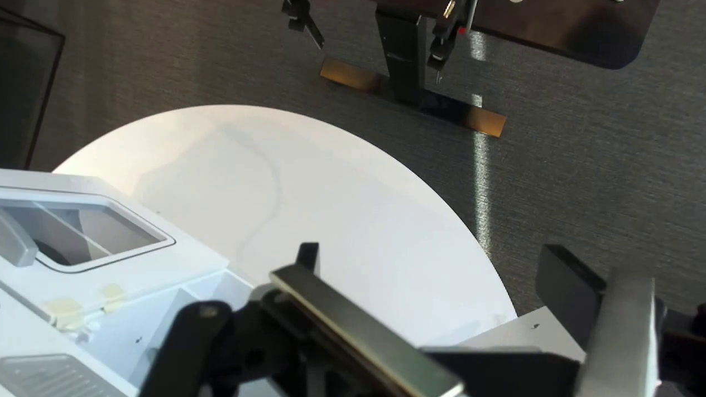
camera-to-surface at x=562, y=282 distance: 0.5ft.
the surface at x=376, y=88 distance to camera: 4.5ft.
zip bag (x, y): Zip bag not found.
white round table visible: Yes.
